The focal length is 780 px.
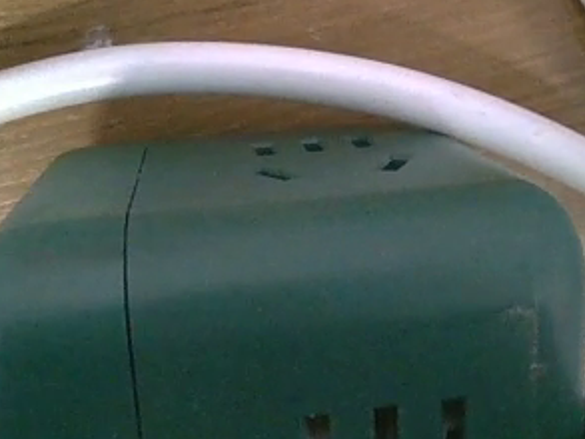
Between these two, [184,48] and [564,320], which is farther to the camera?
[184,48]

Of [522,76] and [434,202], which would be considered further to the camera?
[522,76]

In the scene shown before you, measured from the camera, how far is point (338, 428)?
76 mm

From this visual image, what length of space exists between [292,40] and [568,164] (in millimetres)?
44

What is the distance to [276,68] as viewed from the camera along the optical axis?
0.341ft

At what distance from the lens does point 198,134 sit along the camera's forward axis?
122mm

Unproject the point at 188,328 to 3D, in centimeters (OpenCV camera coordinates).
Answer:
(-0.9, 1.0, 7.2)

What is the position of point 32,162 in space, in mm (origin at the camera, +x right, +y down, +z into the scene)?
(-41, -9, 122)

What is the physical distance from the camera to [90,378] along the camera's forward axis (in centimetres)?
7.2

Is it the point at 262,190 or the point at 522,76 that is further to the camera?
the point at 522,76

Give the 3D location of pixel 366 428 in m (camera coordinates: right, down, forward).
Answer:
(0.007, 0.020, 0.076)

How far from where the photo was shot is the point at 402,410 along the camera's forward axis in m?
0.076

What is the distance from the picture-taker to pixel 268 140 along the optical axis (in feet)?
0.367

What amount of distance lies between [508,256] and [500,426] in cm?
1.7

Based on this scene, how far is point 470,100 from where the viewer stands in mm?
106

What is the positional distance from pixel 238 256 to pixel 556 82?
7.1cm

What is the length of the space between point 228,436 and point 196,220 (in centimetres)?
2.0

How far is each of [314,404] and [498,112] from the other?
0.052 m

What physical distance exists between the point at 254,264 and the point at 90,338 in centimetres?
1.6

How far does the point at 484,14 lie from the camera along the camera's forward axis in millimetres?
118

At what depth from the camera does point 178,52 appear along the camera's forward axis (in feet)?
0.343
